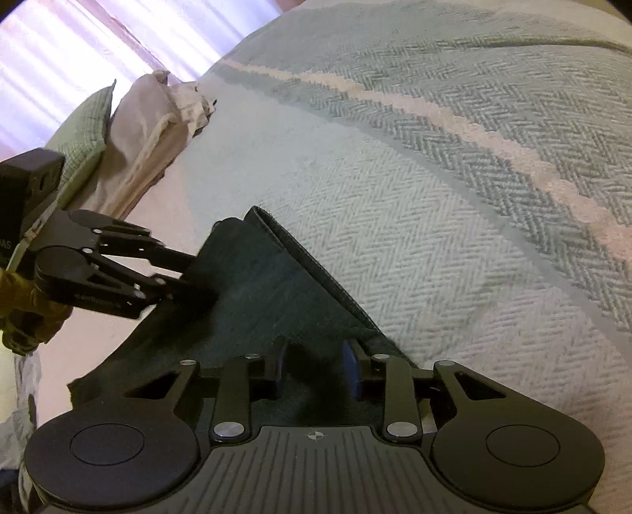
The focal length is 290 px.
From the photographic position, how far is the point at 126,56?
0.998 metres

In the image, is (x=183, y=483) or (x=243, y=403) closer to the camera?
(x=183, y=483)

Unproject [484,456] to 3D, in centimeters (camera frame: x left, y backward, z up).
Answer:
(-3.4, -4.1, -3.6)

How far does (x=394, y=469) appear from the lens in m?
0.043

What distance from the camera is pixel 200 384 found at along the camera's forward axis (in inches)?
3.26

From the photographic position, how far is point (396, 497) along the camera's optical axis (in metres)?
0.036

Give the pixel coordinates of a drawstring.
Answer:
[157,118]

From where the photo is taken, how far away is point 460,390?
0.067 m

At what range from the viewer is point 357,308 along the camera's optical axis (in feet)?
0.526

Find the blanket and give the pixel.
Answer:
(434, 237)

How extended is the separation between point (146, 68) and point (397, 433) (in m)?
1.741

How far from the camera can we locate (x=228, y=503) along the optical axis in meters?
0.035

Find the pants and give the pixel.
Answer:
[276,300]

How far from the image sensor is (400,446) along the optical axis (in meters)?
0.049

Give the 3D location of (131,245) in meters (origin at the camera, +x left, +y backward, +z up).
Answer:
(0.147, -0.215, 0.020)

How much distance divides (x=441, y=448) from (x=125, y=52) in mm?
1762

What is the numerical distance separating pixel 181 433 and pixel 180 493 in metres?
0.017

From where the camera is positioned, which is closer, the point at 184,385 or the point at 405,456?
the point at 405,456

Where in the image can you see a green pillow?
(87,131)

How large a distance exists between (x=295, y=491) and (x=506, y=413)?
0.051m

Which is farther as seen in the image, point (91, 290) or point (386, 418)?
point (91, 290)
